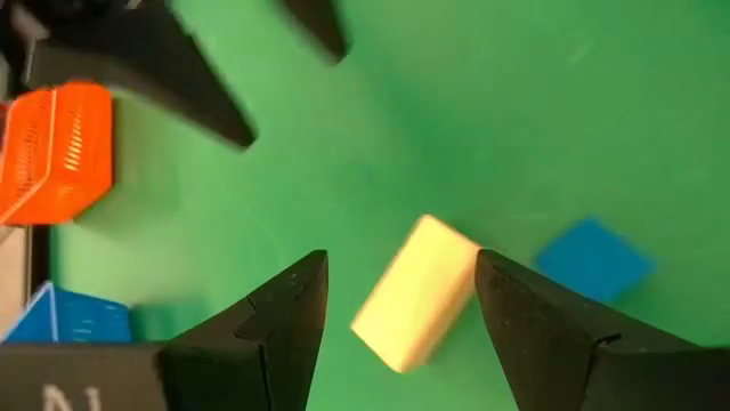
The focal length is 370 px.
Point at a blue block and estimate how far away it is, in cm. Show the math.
Pixel: (593, 259)
Endpoints: (556, 238), (632, 287)
Apparent size = √((632 − 556)² + (287 − 238)²) = 90 px
Actual size ≈ 3.2 cm
Distance = focal length × actual size ÷ apparent size = 370 × 3.2 ÷ 90 = 13.2 cm
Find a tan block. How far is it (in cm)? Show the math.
Pixel: (416, 292)
Endpoints: (380, 357), (460, 234)
Apparent size = √((460 − 380)² + (357 − 234)²) = 147 px
Actual size ≈ 6.0 cm
Distance = focal length × actual size ÷ apparent size = 370 × 6.0 ÷ 147 = 15.1 cm
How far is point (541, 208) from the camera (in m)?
0.16
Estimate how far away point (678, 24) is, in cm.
14.5
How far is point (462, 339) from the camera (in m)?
0.16
